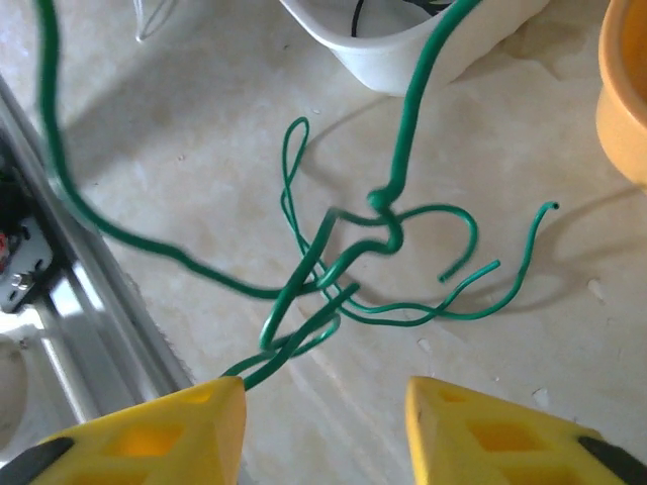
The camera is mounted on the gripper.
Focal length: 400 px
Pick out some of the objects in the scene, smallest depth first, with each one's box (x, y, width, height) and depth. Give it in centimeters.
- orange pot: [596, 0, 51, 189], 12.8 cm
- white plastic pot: [281, 0, 268, 96], 23.7 cm
- metal rail: [0, 78, 192, 388], 28.6 cm

